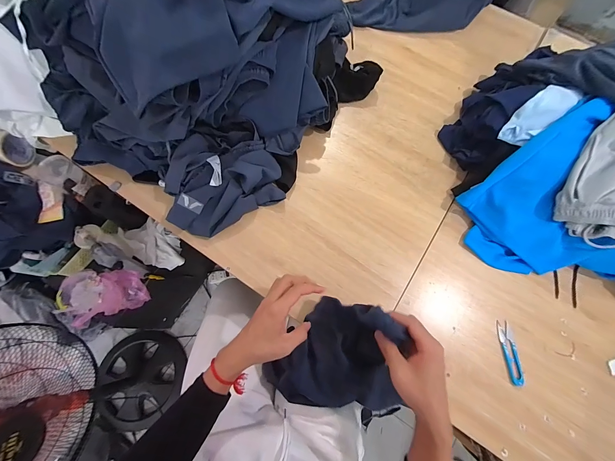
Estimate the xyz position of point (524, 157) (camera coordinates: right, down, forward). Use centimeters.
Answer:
(45.6, -15.5, 57.6)

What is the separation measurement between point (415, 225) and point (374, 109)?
0.356 meters

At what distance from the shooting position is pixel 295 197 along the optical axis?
66.1 centimetres

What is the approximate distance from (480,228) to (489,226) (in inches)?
0.69

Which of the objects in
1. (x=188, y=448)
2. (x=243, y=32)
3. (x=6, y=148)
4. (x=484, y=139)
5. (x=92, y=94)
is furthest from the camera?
(x=6, y=148)

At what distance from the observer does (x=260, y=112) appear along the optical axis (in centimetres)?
61.9

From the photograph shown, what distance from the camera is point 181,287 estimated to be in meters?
1.350

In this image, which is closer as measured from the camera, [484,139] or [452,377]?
[452,377]

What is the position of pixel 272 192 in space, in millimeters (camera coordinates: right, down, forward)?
(-83, -89, 643)

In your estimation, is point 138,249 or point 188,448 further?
point 138,249

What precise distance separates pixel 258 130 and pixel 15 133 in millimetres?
665

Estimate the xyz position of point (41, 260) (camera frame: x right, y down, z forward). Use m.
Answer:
(-0.801, 0.092, 0.825)

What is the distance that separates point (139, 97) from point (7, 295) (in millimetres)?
1134

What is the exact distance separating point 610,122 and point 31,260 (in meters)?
1.458

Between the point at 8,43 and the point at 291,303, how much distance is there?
787mm

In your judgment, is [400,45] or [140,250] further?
[140,250]

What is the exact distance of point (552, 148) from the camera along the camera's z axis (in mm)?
560

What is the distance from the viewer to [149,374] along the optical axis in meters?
1.239

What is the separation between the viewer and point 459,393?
54.4cm

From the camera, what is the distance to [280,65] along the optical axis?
57.7 cm

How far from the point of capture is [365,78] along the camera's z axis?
75.4cm

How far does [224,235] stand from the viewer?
24.76 inches

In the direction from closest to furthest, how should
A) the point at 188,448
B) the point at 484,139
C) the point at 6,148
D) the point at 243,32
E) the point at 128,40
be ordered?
the point at 188,448
the point at 128,40
the point at 243,32
the point at 484,139
the point at 6,148
